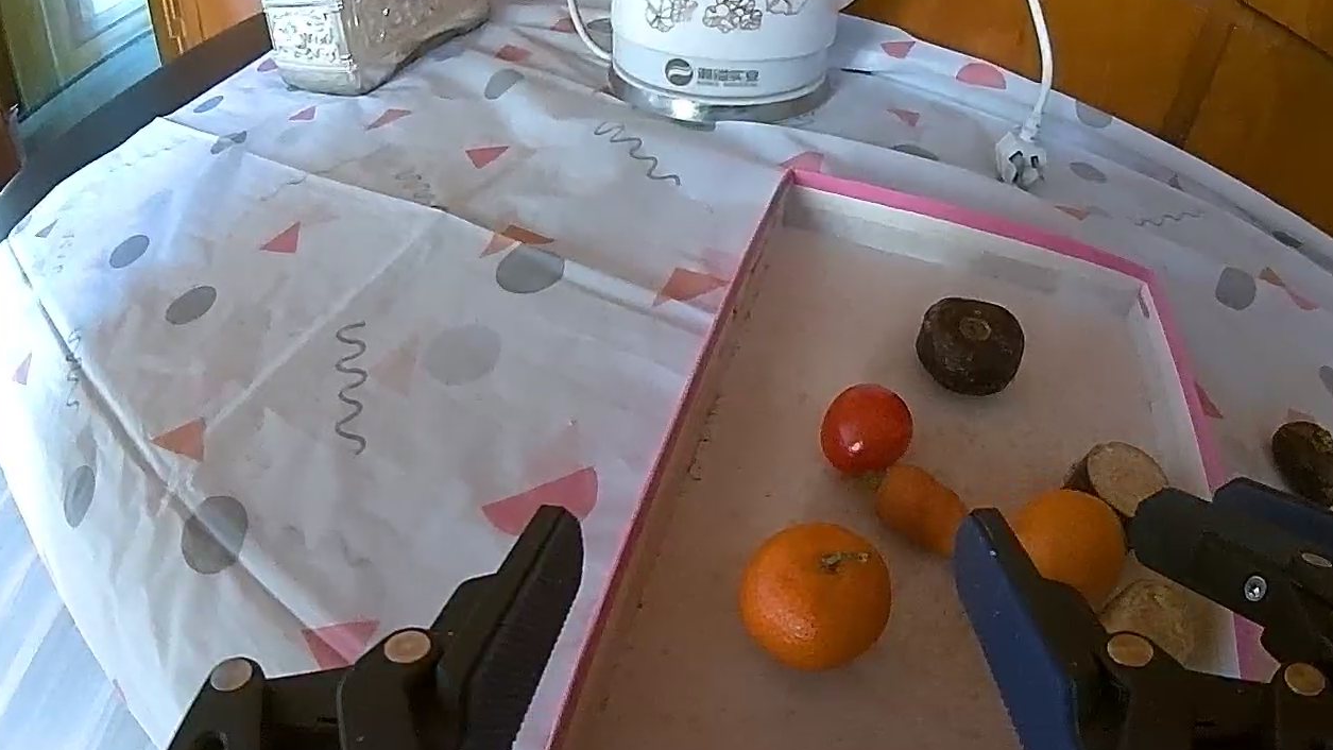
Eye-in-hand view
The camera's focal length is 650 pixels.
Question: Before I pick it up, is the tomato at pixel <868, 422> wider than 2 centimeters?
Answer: Yep

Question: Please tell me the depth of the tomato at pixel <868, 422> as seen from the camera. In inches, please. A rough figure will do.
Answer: I'd say 8 inches.

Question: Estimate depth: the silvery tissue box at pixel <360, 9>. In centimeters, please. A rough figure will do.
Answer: Looks like 35 centimeters.

